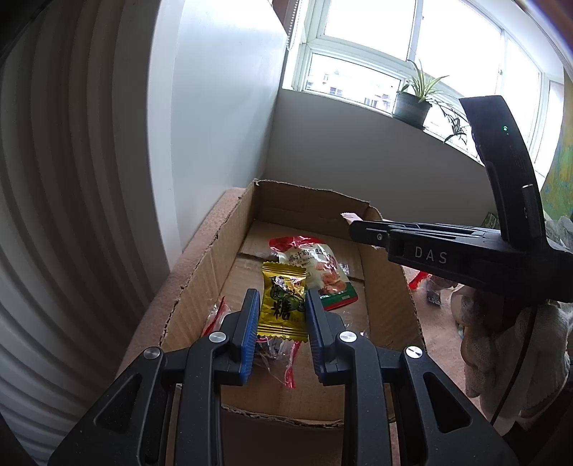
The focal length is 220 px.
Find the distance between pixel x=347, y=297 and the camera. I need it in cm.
Its depth is about 22.3 cm.
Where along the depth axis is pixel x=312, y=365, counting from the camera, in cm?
15.8 cm, roughly.
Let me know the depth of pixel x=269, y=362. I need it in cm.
14.5 cm or so.
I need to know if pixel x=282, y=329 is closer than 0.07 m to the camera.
No
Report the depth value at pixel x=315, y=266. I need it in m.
Around 0.233 m.
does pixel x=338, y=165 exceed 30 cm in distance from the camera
Yes
